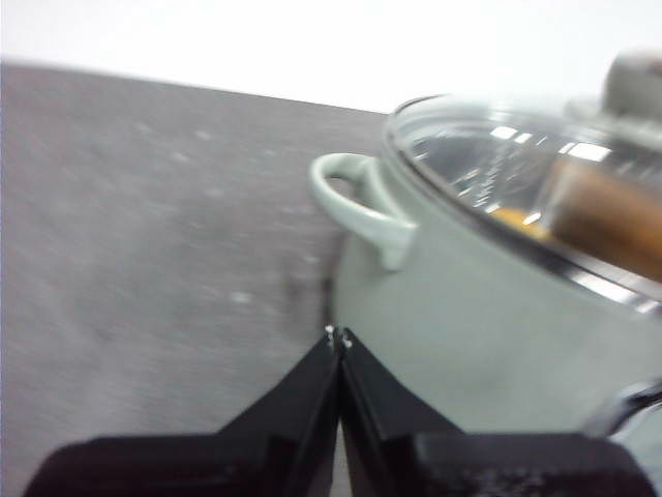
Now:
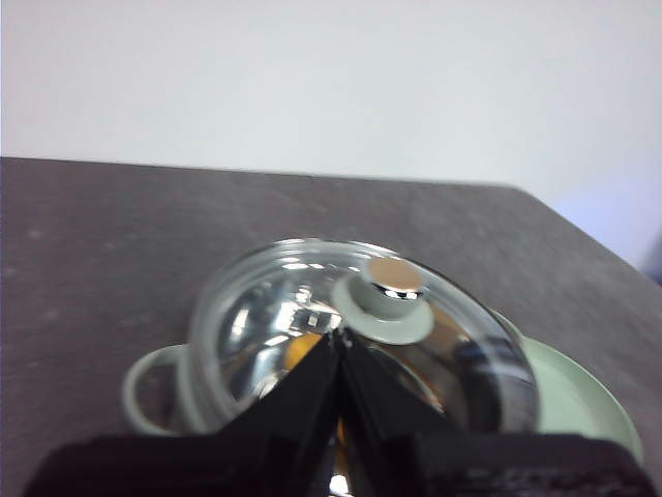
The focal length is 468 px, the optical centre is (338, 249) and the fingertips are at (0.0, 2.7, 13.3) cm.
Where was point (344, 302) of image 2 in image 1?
[588, 111]
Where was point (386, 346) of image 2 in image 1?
[648, 158]
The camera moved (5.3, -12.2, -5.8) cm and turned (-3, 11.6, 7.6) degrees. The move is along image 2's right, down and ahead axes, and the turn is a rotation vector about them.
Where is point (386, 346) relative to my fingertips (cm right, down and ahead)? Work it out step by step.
In image 1: (648, 158)
Lens distortion: small
With the camera's turn undone = (648, 158) rotated by (3, -11.6, -7.6) degrees = (515, 112)
Disparity in y = 112 - 346 = -234 px
Pixels from centre = 112 - 249 = -137 px
Depth = (focal length · move down - pixels from centre · move ahead) / disparity = (468 · (-12.2) - (-137) · (-5.8)) / (-234) = (-5709.6 - 794.6) / (-234) = -6504.2 / (-234) = 27.8 cm
Right of the camera = (x - centre x) · depth / focal length = (386 - 338) · 27.8 / 468 = 2.9 cm
Down from the camera = (y - centre y) · depth / focal length = (346 - 249) · 27.8 / 468 = 5.8 cm
Offset = (right, down, depth) - fingertips = (2.9, 5.8, 27.8) - (0.0, 2.7, 13.3) = (2.9, 3.1, 14.5) cm
Would closing now pinch that exact spot? no
